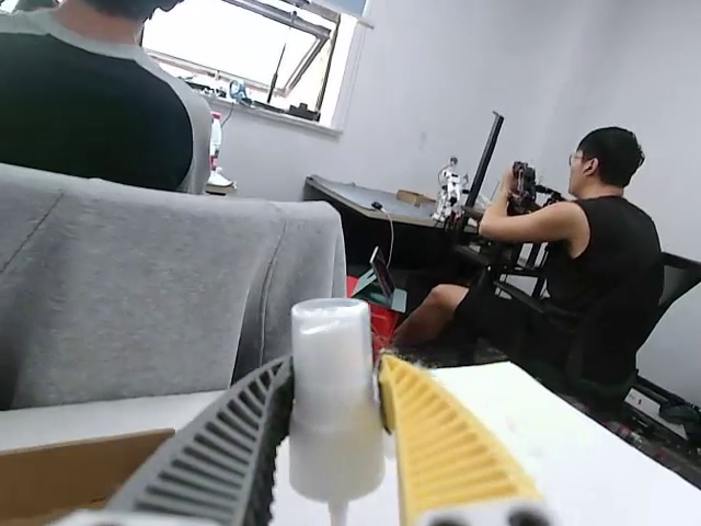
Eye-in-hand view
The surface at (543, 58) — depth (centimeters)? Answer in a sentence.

The surface at (543, 58) sits 297.9 cm from the camera.

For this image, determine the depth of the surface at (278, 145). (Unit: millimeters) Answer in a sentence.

From the lens, the surface at (278, 145) is about 2477 mm away.

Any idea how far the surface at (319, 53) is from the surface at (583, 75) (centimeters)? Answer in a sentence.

The surface at (319, 53) and the surface at (583, 75) are 153.4 cm apart.

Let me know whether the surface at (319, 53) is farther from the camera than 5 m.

Nope

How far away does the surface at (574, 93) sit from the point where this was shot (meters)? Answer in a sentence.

The surface at (574, 93) appears at a camera distance of 2.907 m.

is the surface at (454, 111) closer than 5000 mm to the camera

Yep

